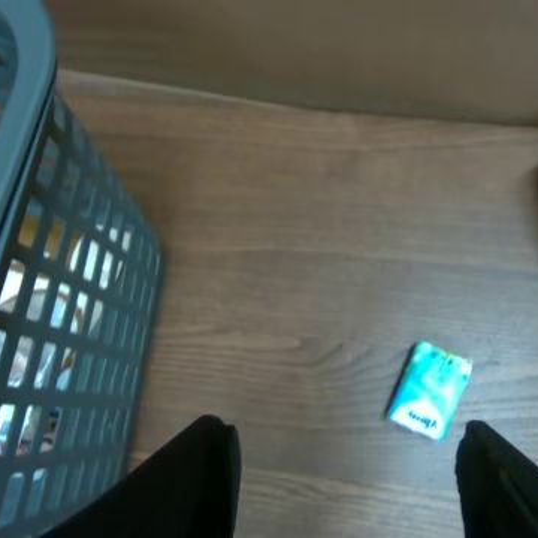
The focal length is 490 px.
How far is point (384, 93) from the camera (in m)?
0.518
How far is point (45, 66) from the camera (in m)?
0.233
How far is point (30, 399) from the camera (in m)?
0.266
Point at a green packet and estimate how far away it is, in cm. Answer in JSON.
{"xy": [434, 383], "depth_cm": 42.1}
